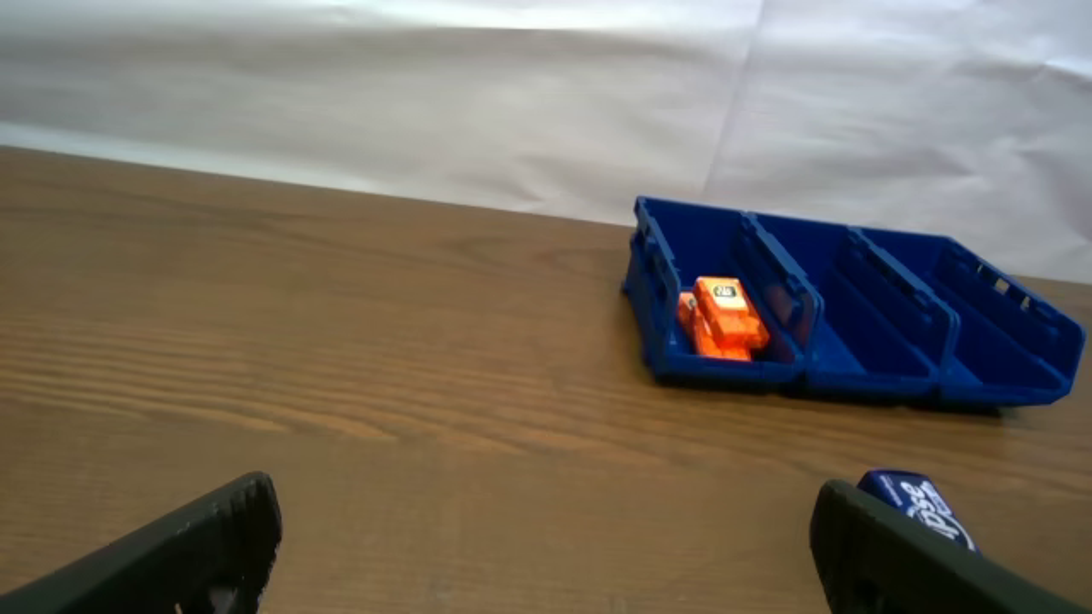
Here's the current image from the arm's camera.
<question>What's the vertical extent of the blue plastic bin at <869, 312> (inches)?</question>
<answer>3.3 in</answer>
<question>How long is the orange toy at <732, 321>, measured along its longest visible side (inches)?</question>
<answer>2.4 in</answer>
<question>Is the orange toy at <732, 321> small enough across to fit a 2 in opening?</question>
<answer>Yes</answer>
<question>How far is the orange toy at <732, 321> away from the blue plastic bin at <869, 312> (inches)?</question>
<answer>5.3 in</answer>
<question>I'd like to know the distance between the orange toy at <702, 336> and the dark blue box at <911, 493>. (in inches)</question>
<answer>6.1 in</answer>
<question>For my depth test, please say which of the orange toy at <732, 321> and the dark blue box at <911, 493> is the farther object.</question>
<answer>The orange toy</answer>
